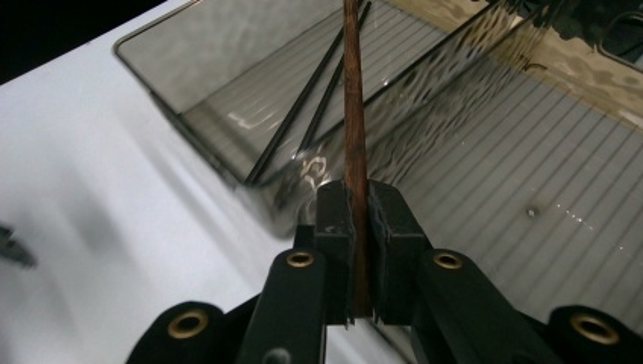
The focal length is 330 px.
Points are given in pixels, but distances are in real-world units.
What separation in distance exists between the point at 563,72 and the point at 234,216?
0.28 meters

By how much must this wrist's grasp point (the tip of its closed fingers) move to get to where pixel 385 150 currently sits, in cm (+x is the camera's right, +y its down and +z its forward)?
(2.6, -2.3, 6.7)

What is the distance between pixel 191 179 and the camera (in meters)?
0.25

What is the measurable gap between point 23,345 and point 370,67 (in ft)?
1.02

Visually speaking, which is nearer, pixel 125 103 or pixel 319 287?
pixel 319 287

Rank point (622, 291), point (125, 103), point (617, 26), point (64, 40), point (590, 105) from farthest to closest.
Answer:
point (64, 40)
point (125, 103)
point (590, 105)
point (617, 26)
point (622, 291)

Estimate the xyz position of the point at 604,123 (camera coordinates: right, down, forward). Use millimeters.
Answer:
(210, -43, 243)

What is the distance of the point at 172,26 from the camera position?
22.9 cm

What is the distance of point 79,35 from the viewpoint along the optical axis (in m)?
0.37

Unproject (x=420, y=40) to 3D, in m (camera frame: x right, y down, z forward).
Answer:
(0.092, -0.131, 0.303)

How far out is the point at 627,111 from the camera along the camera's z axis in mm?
242

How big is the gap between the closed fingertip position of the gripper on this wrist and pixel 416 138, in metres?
0.11

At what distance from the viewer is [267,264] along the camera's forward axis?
8.26 inches

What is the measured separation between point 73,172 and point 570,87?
40.0cm

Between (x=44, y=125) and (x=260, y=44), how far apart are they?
20.0 centimetres

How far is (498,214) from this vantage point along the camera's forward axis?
0.21m

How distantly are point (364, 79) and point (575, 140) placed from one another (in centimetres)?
16.5

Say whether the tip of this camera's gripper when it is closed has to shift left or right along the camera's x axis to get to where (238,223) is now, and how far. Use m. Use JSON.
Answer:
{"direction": "left", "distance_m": 0.065}

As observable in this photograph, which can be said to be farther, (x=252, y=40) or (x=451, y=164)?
(x=252, y=40)

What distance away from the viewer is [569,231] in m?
0.20

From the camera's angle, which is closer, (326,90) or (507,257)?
(507,257)

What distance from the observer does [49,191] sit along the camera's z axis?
0.822 feet

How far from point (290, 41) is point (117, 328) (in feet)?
0.87

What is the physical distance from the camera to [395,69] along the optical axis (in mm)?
287

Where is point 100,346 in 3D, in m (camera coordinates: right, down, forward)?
(-0.131, 0.098, 0.194)

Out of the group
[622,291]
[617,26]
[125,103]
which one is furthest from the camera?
[125,103]

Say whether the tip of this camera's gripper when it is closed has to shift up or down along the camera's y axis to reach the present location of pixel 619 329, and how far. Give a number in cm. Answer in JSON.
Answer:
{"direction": "down", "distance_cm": 1.8}
